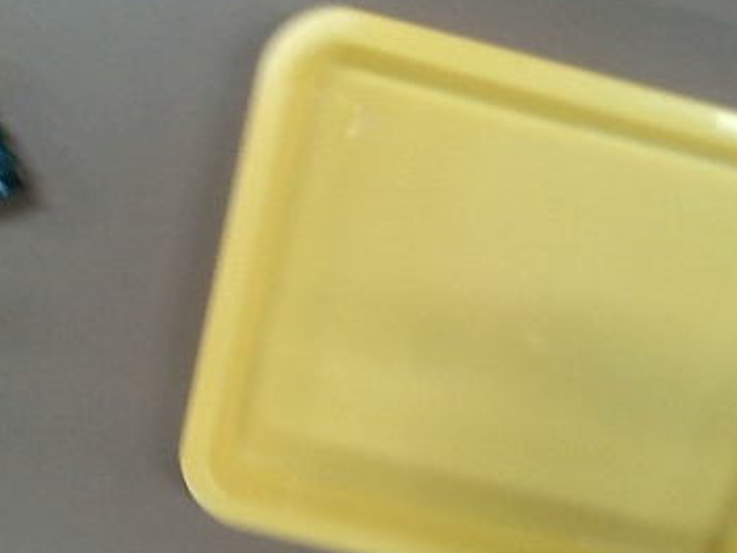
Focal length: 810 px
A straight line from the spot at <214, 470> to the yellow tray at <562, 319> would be 20 cm long.
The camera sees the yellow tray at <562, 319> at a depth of 43 cm.
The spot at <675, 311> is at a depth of 43 cm.
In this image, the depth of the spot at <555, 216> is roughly 42 cm.
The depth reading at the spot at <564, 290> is 42 cm.
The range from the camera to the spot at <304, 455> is 45 cm.
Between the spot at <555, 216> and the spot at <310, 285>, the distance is 13 cm.
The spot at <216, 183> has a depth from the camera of 41 cm.
